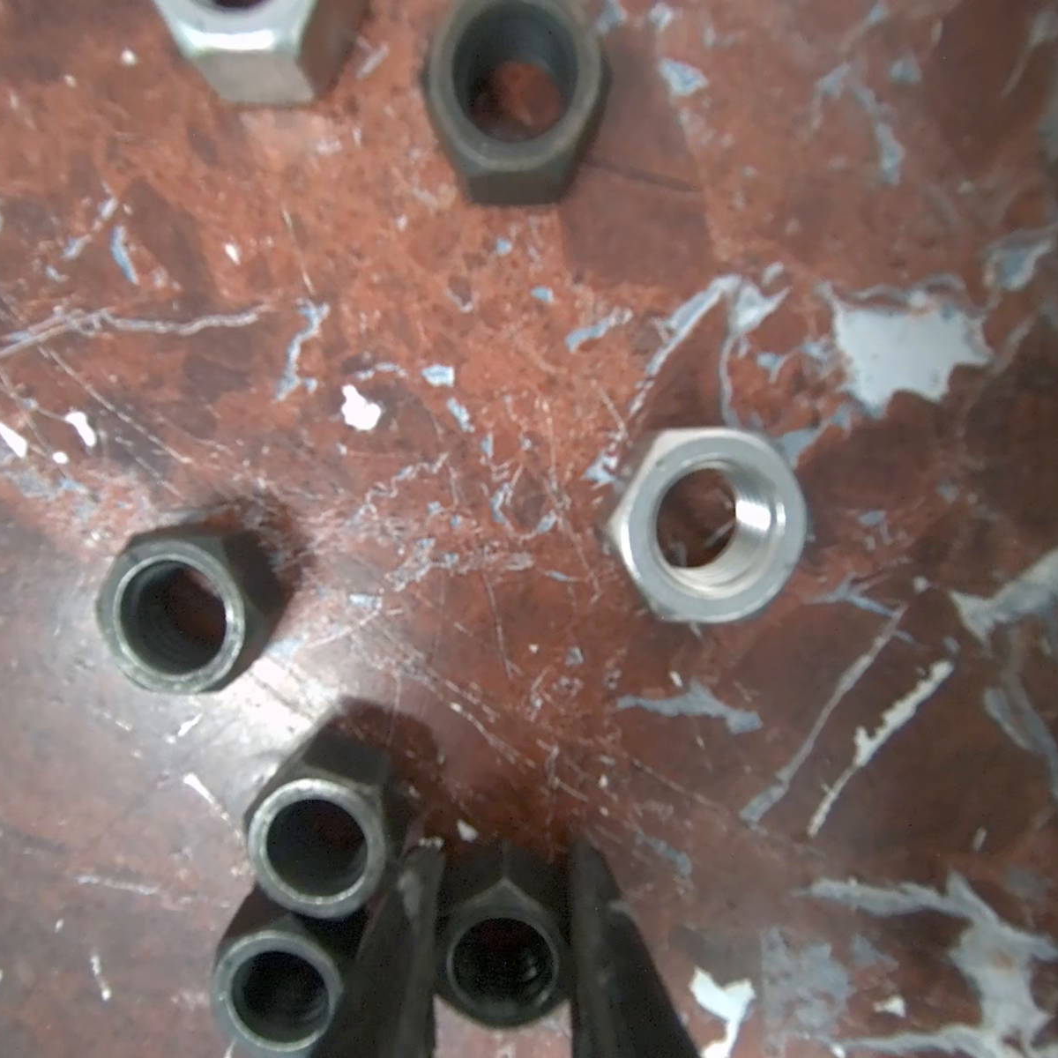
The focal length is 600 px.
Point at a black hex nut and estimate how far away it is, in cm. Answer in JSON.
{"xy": [490, 167], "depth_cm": 7.2}
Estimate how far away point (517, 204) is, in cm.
8.3
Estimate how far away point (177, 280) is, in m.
0.087
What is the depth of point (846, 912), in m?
0.097
